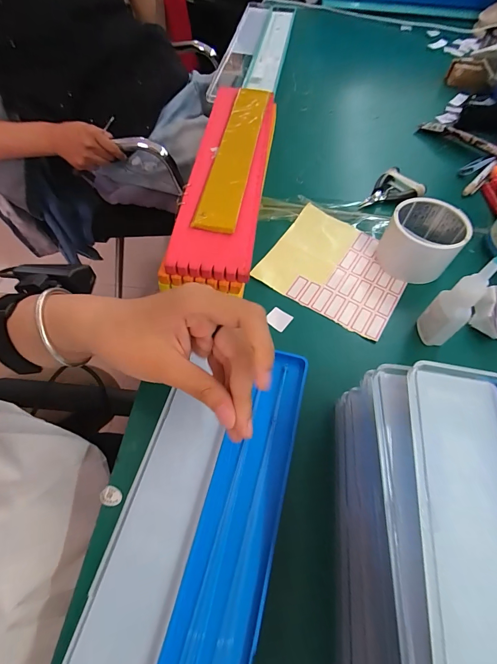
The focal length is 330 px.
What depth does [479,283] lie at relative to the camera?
0.27 metres

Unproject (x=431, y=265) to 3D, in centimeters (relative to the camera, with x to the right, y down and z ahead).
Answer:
(19.8, -7.2, 35.8)

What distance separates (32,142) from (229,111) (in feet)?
1.35

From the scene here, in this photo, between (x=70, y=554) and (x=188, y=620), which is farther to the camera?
(x=70, y=554)

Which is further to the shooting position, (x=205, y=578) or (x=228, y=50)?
(x=228, y=50)

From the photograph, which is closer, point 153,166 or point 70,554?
point 70,554

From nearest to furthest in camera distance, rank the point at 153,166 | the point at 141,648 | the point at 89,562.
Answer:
the point at 141,648 → the point at 89,562 → the point at 153,166

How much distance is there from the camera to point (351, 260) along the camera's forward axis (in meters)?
0.38

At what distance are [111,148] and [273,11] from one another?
55.0 cm

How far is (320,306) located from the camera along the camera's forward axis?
1.120 feet

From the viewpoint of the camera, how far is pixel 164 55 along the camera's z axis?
0.71m

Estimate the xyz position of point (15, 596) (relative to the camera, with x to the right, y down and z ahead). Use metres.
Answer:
(-0.176, 0.199, 0.250)

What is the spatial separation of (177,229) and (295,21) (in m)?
0.78

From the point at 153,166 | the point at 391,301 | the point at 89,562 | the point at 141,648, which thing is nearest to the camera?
the point at 141,648

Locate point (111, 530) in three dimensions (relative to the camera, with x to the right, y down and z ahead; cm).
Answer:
(-9.7, 14.1, 23.5)

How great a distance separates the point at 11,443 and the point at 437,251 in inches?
18.80

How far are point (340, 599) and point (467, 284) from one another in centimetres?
25.2

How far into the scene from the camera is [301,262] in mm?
371

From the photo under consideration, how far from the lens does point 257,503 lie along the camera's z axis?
0.860ft

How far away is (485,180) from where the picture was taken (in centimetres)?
45.8

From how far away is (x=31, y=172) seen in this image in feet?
2.23

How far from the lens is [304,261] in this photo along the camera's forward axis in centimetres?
37.1

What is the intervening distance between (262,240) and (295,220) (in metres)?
0.05
